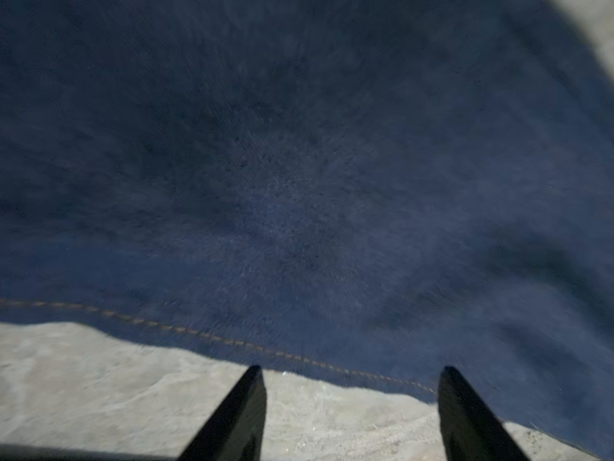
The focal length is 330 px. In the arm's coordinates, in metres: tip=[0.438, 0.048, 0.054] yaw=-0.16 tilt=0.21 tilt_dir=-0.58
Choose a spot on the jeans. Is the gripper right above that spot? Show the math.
Jeans: at (296, 144)
Where the gripper would land: (328, 278)
Gap right in the picture ≈ -0.008 m
Gap up in the picture ≈ 0.053 m
Picture right, in the arm's axes = (cos(yaw), sin(yaw)) = (cos(-0.16), sin(-0.16)) = (0.987, -0.159)
Picture up, in the arm's axes = (-sin(yaw), cos(yaw)) = (0.159, 0.987)
Move = gap right * picture right + gap up * picture up = -0.008 * (0.987, -0.159) + 0.053 * (0.159, 0.987) = (0.001, 0.054) m
Goal = tip + move = (0.438, 0.048) + (0.001, 0.054) = (0.439, 0.102) m
Length of the move = sqrt(0.001^2 + 0.054^2) = 0.054 m
Lined up (within 0.02 m)? 0.054 >= 0.02, so no
